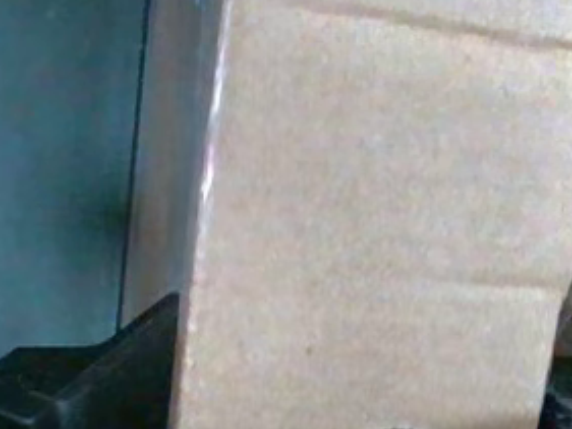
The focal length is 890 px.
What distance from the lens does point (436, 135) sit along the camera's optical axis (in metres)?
0.115

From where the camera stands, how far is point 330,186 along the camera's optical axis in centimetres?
11.3

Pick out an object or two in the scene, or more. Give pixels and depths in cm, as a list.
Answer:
- cardboard box [402,151]: 11.4 cm

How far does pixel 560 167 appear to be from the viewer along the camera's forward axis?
4.66 inches

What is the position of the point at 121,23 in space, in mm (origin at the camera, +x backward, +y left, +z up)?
(-283, 52, 60)

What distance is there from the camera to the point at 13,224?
0.281 m

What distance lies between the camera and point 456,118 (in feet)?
0.378

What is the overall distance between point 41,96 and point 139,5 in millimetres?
42

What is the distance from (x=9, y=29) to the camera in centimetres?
27.3

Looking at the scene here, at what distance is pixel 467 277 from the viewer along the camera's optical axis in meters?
0.118

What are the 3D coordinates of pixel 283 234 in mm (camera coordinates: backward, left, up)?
(-113, 0, -3)

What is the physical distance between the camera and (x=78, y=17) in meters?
0.279
